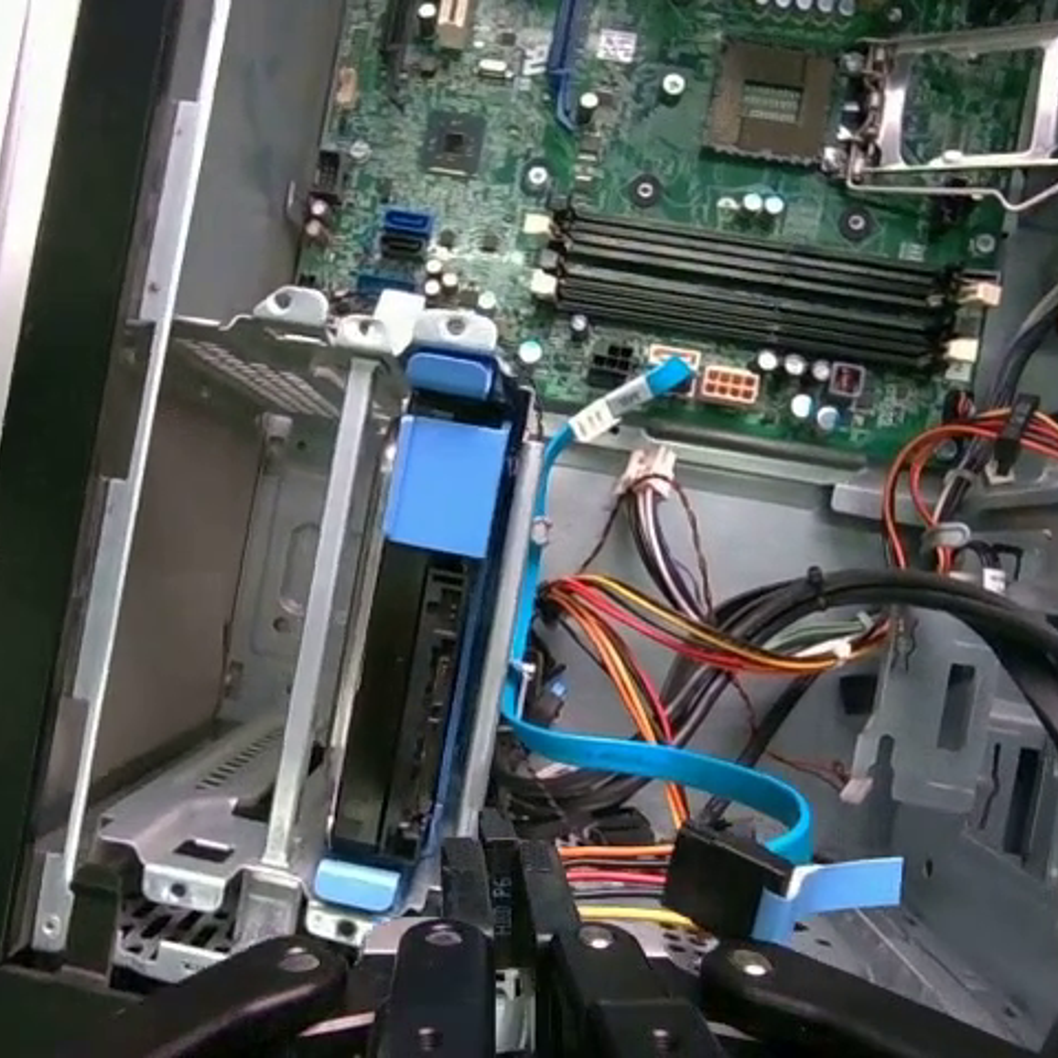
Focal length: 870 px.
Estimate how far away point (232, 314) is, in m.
0.27
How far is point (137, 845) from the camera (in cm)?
18.2
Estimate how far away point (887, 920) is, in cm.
28.0
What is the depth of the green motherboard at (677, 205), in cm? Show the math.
Real size ≈ 24.1 cm
Edges: (317, 171), (1000, 236)
Size in the image = sqrt((1000 - 317)^2 + (236 - 171)^2) = 686 px
Depth = focal length * real size / size in the image = 870 * 24.1 / 686 = 30.6 cm
